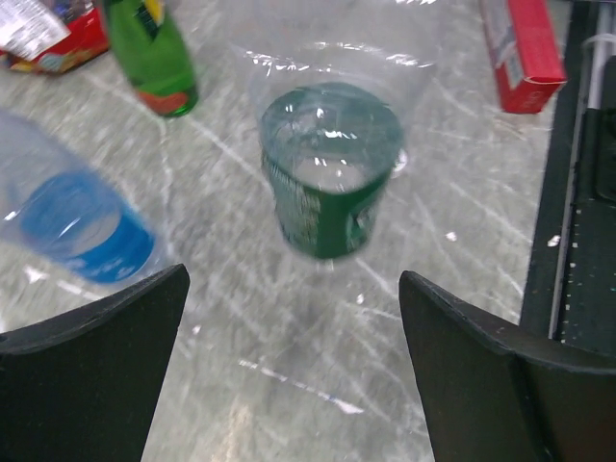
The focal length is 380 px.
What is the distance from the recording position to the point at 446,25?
464 millimetres

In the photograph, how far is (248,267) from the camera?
13.40 inches

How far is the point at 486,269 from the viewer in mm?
338

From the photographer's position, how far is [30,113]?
413mm

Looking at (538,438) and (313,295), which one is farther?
(313,295)

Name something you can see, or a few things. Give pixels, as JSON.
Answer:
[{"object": "transparent green cup", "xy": [332, 184]}]

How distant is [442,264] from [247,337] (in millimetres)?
184

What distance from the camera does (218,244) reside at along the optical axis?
13.74 inches

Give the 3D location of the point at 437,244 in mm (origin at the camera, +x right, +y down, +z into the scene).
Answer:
(121, 11, 348)

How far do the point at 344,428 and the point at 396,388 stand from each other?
5.1 centimetres

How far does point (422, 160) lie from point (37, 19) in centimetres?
42.4

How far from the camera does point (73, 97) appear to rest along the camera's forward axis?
0.42 metres

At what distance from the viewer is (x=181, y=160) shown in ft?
1.27

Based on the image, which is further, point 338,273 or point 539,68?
point 539,68

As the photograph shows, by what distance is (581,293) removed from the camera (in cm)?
32.8

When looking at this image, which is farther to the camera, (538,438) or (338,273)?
(338,273)

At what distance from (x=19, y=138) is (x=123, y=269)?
12.2 cm

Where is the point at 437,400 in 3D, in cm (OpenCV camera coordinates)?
(3.8, 4.9, 10.8)
